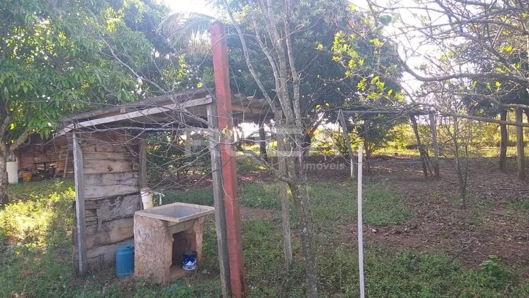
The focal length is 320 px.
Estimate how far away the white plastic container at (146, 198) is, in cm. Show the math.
Edge pixels: (145, 187), (148, 208)
True size ~ 28.8 cm
Size in pixels = sqrt((148 - 145)**2 + (208 - 187)**2) = 21 px
Distance from the camera = focal length * true size / size in pixels = 320 * 28.8 / 21 = 438.9 cm
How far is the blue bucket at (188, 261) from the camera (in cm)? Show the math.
Edge pixels: (189, 250), (189, 270)
True size ~ 24.4 cm
Size in pixels = 270 - 250 = 20 px
Distance from the camera = focal length * true size / size in pixels = 320 * 24.4 / 20 = 390.4 cm
